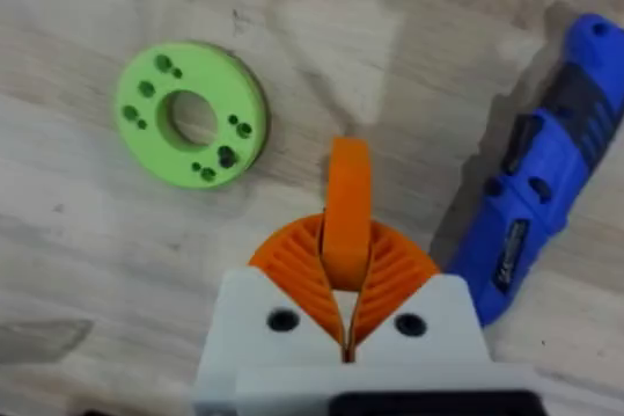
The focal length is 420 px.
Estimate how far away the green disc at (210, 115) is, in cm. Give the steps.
Physical span: about 9.0 cm
Opposite edges: (116, 115), (265, 115)
Apparent span = 265 - 116 = 149 px
Distance from the camera = focal length * physical span / apparent span = 420 * 9.0 / 149 = 25.4 cm
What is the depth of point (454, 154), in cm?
27.4
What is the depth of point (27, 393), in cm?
39.0
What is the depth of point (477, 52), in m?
0.248
